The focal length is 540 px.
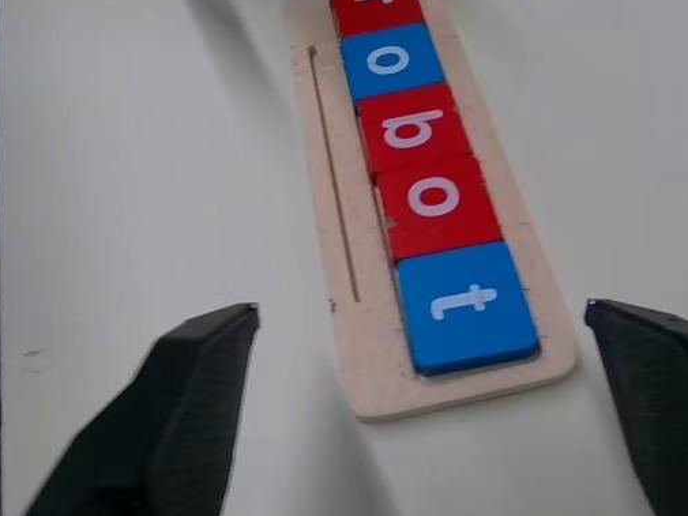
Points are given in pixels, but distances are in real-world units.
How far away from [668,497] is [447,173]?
0.316ft

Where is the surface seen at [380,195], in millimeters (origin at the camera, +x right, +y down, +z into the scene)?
(10, -17, 150)

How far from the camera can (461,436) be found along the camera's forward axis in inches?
4.97

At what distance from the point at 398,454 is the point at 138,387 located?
78 mm

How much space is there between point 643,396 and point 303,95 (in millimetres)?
138

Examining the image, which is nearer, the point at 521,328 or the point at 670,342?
the point at 670,342

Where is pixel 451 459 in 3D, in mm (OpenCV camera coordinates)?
(25, 48, 125)

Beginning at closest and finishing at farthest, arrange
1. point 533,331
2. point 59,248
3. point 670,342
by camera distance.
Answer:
1. point 670,342
2. point 533,331
3. point 59,248

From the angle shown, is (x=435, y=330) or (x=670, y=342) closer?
(x=670, y=342)

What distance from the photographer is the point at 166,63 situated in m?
0.206

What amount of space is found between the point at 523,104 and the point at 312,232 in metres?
0.079

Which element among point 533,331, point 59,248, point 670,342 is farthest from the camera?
point 59,248

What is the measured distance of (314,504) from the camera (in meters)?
0.127

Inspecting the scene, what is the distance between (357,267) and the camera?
0.144m

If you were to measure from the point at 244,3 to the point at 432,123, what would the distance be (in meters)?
0.104

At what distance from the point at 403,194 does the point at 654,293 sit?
7.0 cm

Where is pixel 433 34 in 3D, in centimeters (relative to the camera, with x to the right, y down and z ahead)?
(3.1, -7.7, 18.4)

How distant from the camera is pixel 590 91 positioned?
16.8 cm

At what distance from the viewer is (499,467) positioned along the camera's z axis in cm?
12.2

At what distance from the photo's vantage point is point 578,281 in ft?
0.455

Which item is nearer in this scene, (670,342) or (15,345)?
(670,342)

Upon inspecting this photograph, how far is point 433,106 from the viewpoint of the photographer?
161 millimetres

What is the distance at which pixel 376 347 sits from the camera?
0.438 ft
